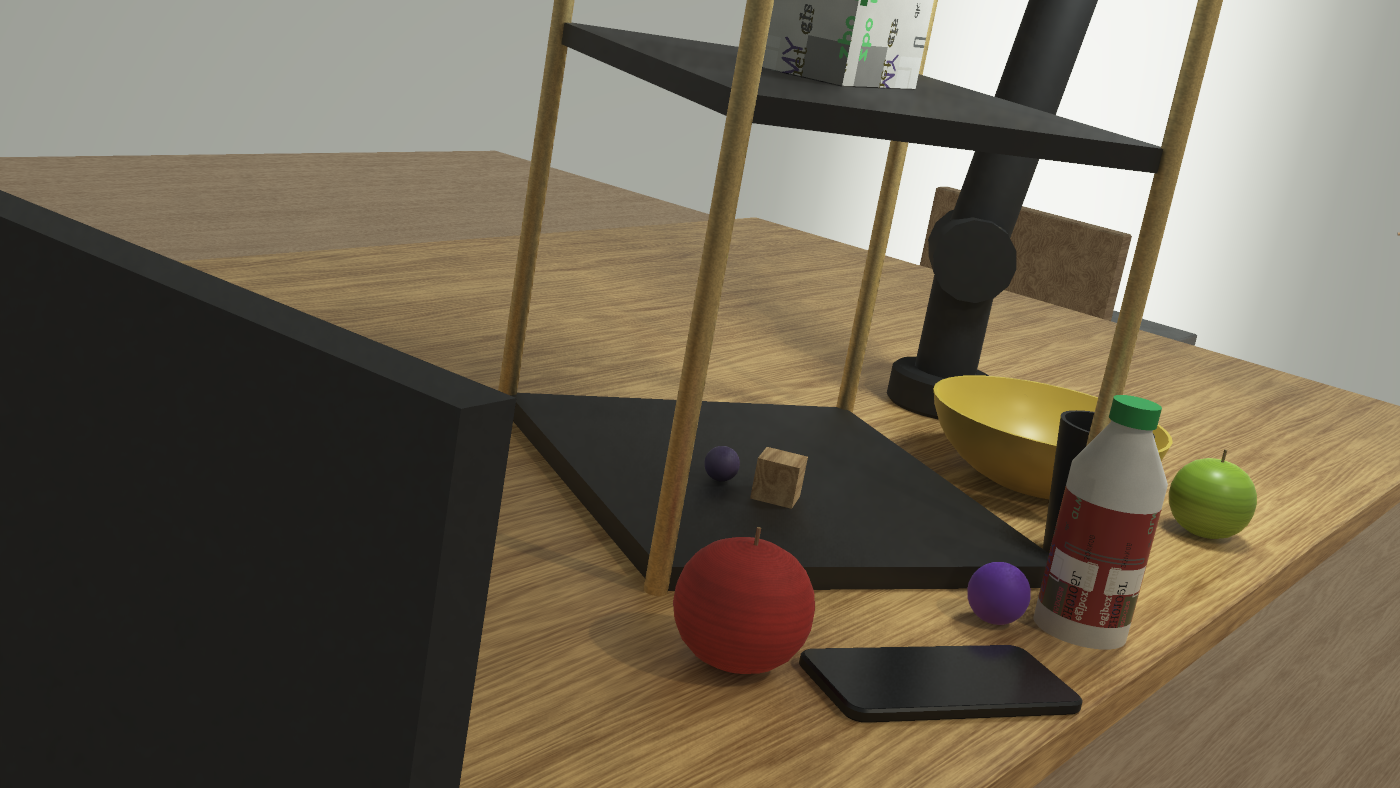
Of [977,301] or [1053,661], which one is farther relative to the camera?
[977,301]

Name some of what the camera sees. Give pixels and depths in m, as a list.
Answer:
- bottle [1105, 531]: 1.006 m
- ball [998, 593]: 1.016 m

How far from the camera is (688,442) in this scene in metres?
0.962

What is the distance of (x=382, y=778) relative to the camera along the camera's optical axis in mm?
428

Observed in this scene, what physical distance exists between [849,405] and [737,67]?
54.1 cm

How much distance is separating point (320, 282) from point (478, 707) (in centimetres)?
84.0

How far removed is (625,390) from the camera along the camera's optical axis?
1.398m

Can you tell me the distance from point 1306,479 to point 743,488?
631 mm

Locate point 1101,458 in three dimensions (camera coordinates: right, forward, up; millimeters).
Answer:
(248, 1008, -40)

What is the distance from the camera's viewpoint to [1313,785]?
2583 mm

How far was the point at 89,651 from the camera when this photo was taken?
0.499 meters

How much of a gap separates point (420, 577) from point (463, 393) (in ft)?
0.157

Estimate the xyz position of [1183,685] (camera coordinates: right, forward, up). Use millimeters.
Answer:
(854, 2875, -515)

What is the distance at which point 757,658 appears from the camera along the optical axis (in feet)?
2.874

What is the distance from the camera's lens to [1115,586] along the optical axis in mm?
1016

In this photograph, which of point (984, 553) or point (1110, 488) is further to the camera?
point (984, 553)

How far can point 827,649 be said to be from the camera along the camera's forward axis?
0.936 meters

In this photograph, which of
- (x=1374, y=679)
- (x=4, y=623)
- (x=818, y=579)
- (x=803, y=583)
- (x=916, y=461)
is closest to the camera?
(x=4, y=623)
